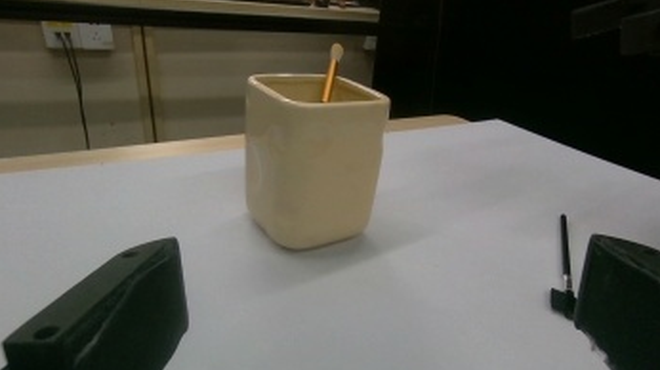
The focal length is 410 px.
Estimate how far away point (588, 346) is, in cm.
25.2
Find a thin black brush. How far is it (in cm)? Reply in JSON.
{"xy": [563, 258], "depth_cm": 33.4}
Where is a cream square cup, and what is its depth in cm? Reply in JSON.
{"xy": [315, 159], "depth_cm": 26.0}
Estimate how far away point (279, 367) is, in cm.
21.2
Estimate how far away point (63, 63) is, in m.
1.18
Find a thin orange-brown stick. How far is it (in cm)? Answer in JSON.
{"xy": [330, 73], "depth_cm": 31.8}
